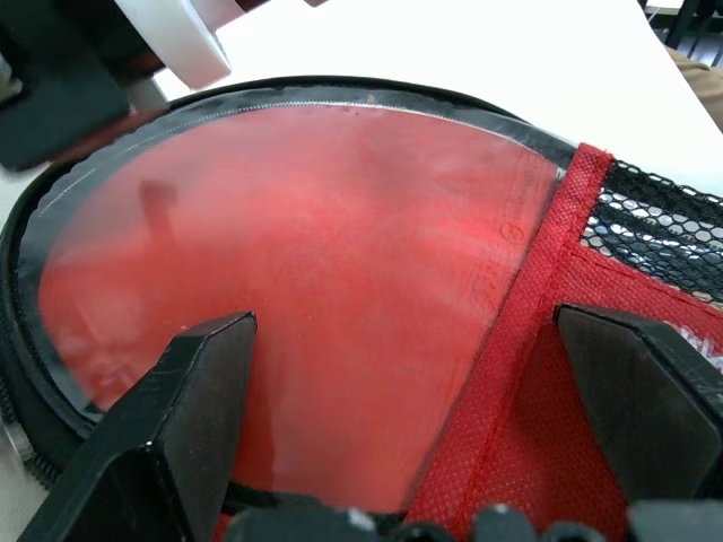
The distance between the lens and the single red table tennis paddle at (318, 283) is 0.118 meters.
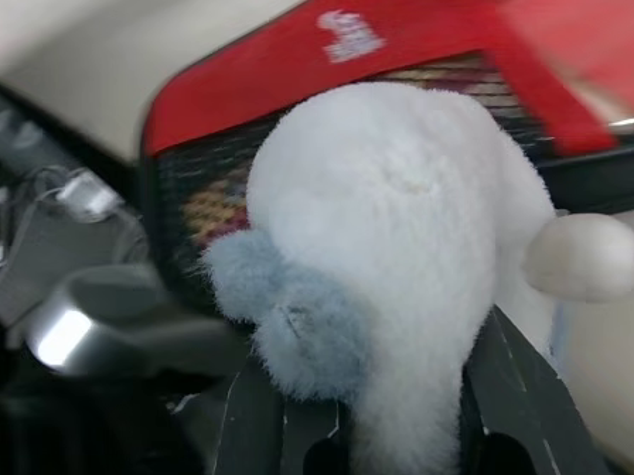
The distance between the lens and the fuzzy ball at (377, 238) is 0.065 meters.
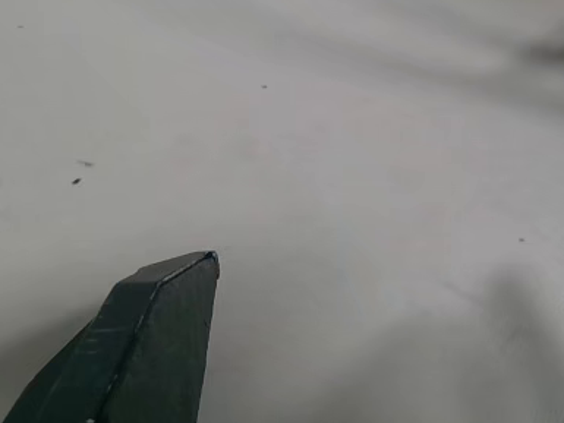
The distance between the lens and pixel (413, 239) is 0.137 meters.
